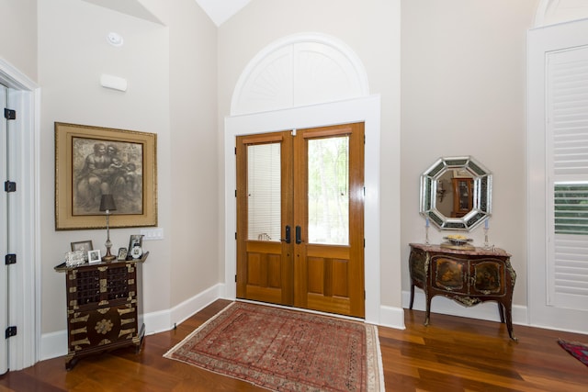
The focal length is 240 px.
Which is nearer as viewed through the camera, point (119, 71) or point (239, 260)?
point (119, 71)

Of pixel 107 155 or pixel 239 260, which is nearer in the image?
pixel 107 155

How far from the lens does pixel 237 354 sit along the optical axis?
7.63 feet

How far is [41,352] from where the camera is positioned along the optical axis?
2273 mm

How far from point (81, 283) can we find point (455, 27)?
522 centimetres

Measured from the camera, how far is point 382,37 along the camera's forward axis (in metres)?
2.88

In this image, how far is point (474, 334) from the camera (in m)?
2.68

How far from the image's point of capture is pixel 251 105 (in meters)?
3.55

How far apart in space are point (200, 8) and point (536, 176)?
16.2ft

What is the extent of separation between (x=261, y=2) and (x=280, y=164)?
2435mm

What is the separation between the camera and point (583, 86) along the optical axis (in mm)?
2666

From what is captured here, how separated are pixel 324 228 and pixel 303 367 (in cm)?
157

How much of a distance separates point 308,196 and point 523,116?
2.83 metres

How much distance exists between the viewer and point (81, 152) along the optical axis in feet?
8.11

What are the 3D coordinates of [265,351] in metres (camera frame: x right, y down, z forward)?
(-0.29, 1.56, 2.37)

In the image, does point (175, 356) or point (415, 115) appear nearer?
point (175, 356)

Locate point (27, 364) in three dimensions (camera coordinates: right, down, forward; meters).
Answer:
(-2.46, 1.55, 2.17)

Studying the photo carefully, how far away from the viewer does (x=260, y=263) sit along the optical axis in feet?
11.5

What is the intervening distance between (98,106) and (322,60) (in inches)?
107

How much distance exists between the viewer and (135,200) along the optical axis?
2.73 metres

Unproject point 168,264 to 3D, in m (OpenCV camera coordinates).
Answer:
(-1.54, 0.85, 2.89)
